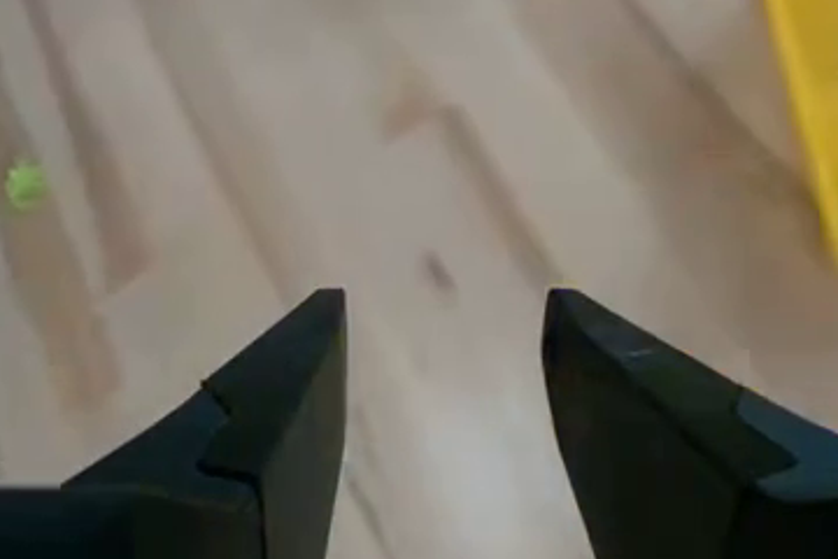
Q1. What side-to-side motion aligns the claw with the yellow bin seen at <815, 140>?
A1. 136 mm to the right.

